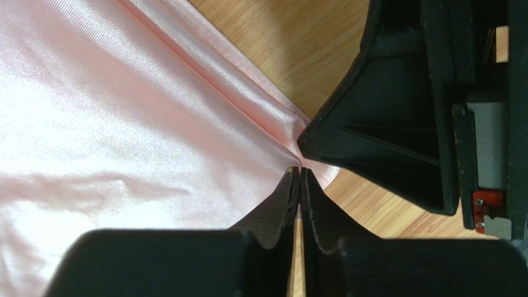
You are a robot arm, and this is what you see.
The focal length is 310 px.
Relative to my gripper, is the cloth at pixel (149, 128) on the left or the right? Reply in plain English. Left, that's it.
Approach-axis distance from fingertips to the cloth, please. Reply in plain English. About 0.019 meters along the axis.
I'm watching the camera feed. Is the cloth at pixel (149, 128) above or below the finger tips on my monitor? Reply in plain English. In the shot, the cloth at pixel (149, 128) is above the finger tips.
